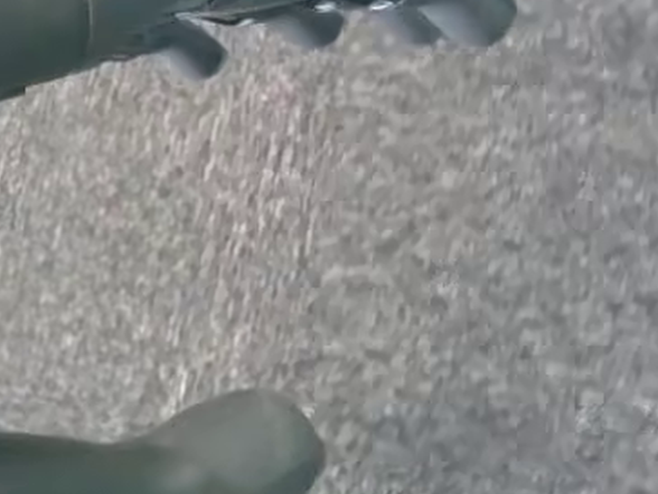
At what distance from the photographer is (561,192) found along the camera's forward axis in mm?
574

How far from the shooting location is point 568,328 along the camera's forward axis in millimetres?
561

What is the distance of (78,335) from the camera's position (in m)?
0.694

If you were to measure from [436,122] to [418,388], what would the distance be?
0.205 m

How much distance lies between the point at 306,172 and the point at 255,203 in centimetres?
5.0

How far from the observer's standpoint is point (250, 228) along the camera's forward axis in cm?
65.2

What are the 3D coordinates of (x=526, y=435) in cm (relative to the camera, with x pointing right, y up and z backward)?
(14.0, -13.3, -56.2)

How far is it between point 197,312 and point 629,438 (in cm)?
34.5

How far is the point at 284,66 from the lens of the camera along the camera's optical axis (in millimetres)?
661

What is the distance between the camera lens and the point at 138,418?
0.663 metres

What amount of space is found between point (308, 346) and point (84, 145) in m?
0.289

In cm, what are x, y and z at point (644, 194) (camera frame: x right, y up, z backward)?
(22.5, 3.8, -55.4)

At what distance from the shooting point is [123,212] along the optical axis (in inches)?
27.38

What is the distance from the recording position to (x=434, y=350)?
1.935 ft

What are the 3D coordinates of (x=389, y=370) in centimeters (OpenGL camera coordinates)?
(4.6, -9.3, -60.0)

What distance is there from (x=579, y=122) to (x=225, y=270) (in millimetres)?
306

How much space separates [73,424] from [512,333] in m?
0.383

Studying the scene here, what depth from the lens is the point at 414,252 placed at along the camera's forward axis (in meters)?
0.605
